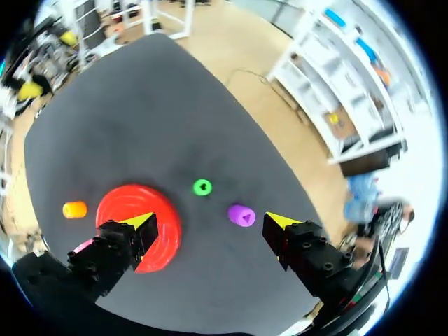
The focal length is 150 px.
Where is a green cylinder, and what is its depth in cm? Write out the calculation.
Position in the image: (203, 186)
Edge pixels: (192, 187), (212, 187)
Size in the image = 212 − 192 = 20 px
Actual size ≈ 3.0 cm
Depth = focal length × actual size / size in the image = 150 × 3.0 / 20 = 22.5 cm
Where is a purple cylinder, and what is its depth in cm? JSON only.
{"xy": [241, 214], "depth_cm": 22.3}
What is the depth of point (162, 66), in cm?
31.6
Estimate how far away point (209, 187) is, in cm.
22.4
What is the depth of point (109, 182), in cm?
24.0
